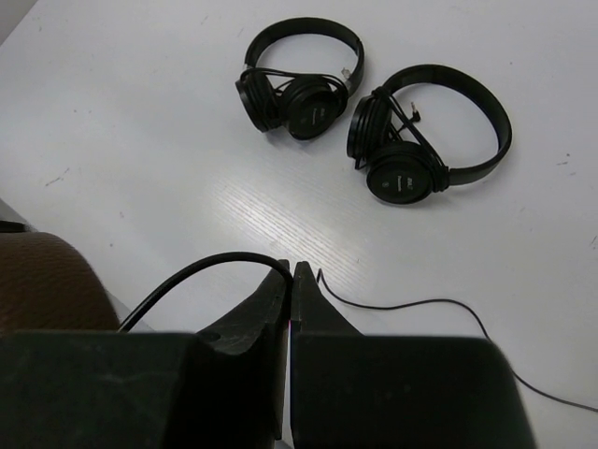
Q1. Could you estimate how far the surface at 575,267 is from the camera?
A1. Approximately 0.356 m.

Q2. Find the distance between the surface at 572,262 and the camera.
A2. Approximately 0.357 m.

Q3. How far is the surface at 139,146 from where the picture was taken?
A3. Approximately 0.488 m.

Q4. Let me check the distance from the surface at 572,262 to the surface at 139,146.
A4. Approximately 0.522 m.

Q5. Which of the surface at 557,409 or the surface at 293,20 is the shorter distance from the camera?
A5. The surface at 557,409.

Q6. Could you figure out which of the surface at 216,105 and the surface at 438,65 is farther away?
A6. The surface at 216,105.

